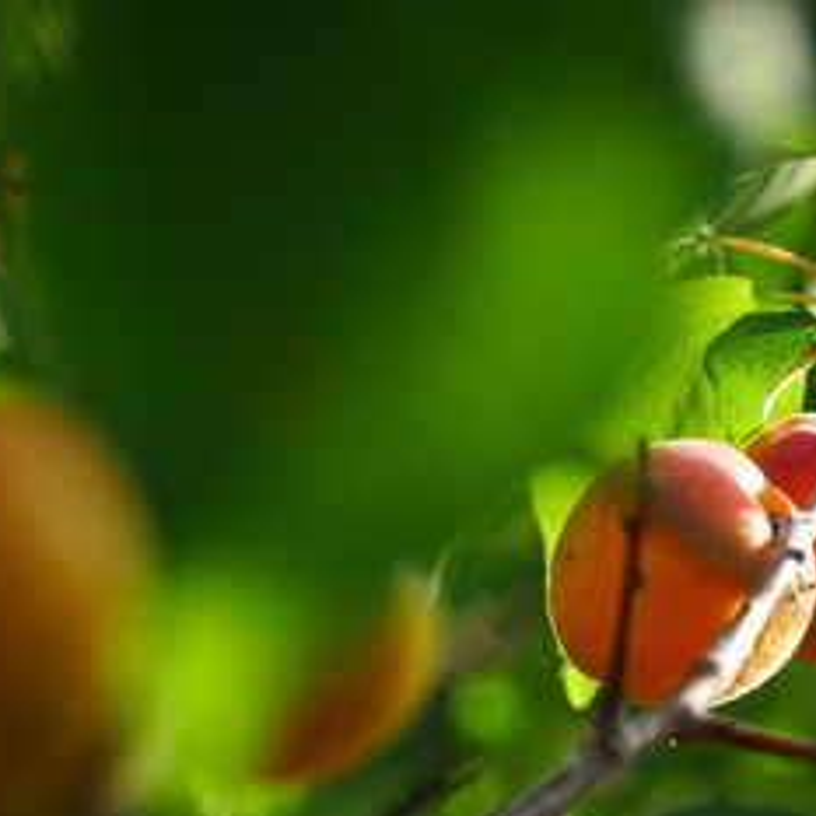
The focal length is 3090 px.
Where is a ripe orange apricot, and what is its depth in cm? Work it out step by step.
Pixel: (674, 569)
Edge pixels: (593, 677), (751, 464)
Apparent size = √((751 - 593)² + (677 - 464)²) = 265 px
Actual size ≈ 4.5 cm
Distance from the camera = focal length × actual size / apparent size = 3090 × 4.5 / 265 = 52.5 cm
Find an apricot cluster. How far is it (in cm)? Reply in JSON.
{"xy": [737, 544], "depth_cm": 51.4}
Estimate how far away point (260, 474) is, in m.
0.33
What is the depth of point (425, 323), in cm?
32.8
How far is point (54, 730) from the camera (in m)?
0.35
